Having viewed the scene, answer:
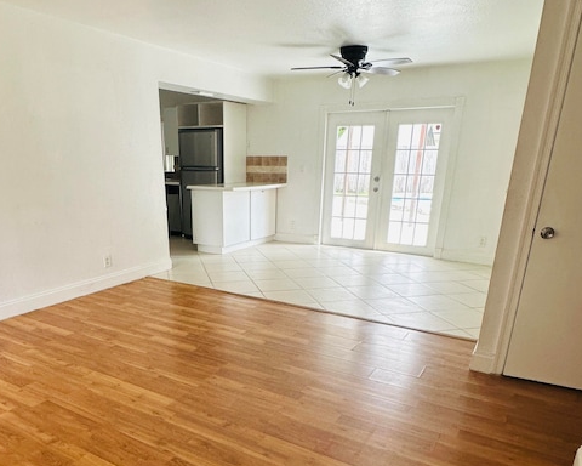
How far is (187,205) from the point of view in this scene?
6.11 m

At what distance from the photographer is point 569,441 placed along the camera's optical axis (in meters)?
1.88

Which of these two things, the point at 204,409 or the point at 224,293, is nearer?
the point at 204,409

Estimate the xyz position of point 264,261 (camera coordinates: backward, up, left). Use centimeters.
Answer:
(-492, -37, 35)

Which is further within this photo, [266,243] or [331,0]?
[266,243]

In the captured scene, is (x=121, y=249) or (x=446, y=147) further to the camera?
(x=446, y=147)

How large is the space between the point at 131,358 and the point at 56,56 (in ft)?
8.16

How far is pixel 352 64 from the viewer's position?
3.93m

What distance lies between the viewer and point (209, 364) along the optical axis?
237cm

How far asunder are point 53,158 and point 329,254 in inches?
138

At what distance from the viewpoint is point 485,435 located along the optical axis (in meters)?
1.89

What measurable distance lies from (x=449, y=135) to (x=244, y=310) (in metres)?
3.48

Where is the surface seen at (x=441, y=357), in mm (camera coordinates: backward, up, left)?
(-2622, -816, -973)

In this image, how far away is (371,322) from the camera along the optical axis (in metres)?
3.13

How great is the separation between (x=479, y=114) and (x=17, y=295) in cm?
514

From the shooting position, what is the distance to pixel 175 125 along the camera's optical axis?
243 inches

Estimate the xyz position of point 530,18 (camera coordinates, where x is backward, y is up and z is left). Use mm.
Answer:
(-3228, 1625, -1806)

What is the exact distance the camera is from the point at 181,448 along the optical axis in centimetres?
165

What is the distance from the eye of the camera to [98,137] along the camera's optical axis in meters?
3.47

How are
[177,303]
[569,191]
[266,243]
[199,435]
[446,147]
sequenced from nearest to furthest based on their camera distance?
[199,435] → [569,191] → [177,303] → [446,147] → [266,243]

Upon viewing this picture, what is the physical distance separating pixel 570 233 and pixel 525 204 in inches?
10.1

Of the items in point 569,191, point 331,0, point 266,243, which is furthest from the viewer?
point 266,243

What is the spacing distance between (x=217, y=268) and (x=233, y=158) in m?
2.11
